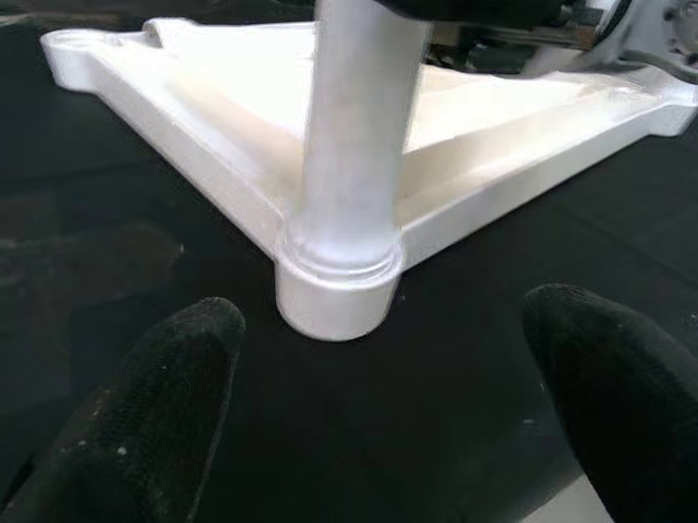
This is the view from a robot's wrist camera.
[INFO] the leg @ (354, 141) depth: 6 inches
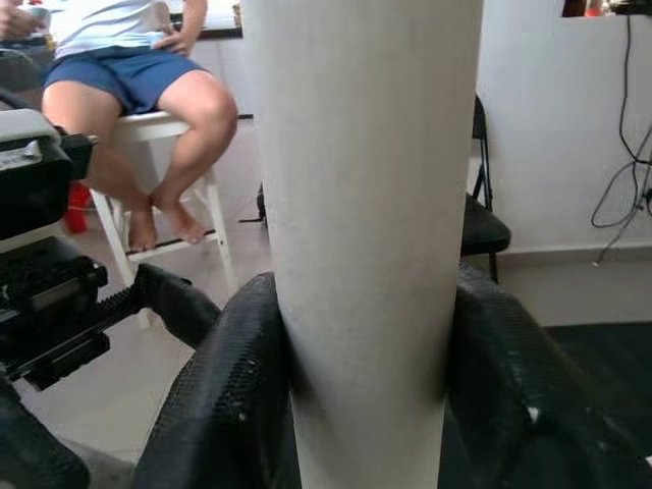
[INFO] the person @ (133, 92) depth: 38 inches
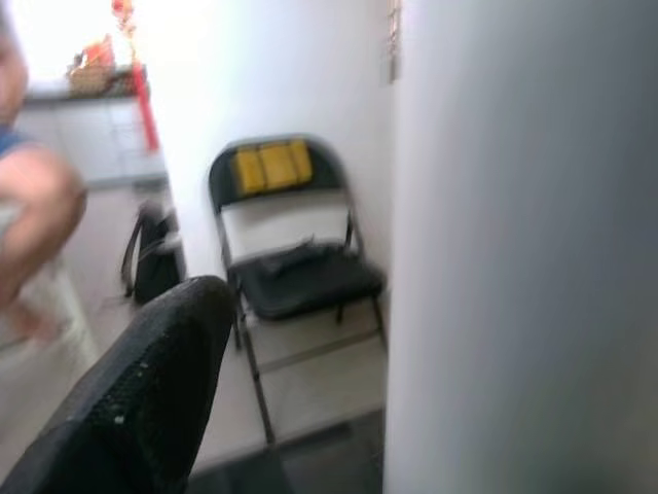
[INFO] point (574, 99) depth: 3 inches
